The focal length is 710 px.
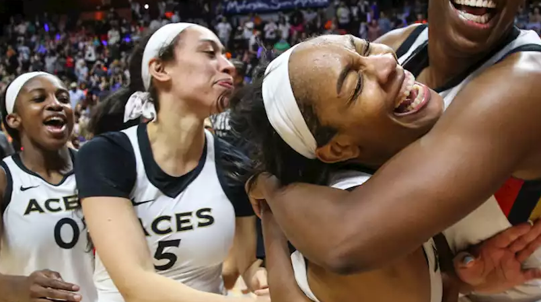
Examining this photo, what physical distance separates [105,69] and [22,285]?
17.1 meters

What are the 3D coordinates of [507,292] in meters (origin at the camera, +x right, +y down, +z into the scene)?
(0.55, 0.33, 1.67)

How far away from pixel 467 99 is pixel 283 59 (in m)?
0.41

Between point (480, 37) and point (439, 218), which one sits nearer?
point (439, 218)

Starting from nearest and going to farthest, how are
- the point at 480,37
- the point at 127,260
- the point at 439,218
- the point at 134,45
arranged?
1. the point at 439,218
2. the point at 480,37
3. the point at 127,260
4. the point at 134,45

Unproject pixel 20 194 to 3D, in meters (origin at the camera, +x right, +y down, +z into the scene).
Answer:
(-1.03, 0.18, 2.93)

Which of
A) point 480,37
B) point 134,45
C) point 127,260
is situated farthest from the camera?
point 134,45

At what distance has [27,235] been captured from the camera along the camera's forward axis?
2917mm

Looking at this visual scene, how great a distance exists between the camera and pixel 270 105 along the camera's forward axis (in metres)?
1.55

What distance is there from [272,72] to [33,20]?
25.1m

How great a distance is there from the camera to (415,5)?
16758 millimetres

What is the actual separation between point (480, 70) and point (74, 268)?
209 centimetres

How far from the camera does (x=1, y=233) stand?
9.50ft

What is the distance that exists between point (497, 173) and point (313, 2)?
18.0 m

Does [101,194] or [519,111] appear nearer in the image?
[519,111]

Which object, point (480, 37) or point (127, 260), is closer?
point (480, 37)

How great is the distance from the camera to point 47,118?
310 cm

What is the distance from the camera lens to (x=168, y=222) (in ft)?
7.76

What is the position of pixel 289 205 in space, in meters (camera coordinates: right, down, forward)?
(0.04, 0.11, 1.49)

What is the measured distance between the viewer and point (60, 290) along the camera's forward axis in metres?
2.37

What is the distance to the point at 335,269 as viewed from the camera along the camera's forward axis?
1330 millimetres

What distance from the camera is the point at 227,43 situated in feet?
60.2

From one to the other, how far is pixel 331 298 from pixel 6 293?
1453 millimetres
